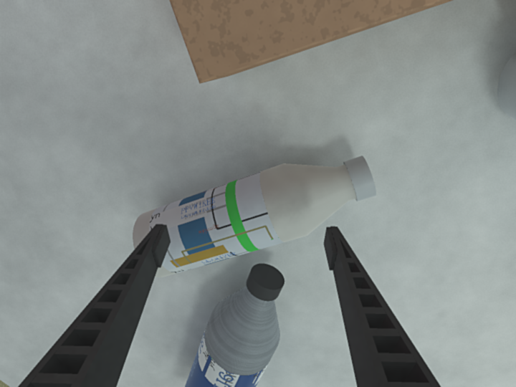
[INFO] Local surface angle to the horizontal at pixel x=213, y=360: 35 deg
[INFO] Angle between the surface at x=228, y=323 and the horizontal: 51 deg
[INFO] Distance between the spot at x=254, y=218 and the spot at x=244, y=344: 11 centimetres
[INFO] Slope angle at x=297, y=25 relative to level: 0 deg
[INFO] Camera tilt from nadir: 25 deg
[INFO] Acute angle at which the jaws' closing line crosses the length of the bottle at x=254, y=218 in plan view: 22 deg
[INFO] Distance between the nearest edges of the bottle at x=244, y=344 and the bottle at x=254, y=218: 2 centimetres
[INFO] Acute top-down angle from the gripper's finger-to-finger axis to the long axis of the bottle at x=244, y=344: 72 deg
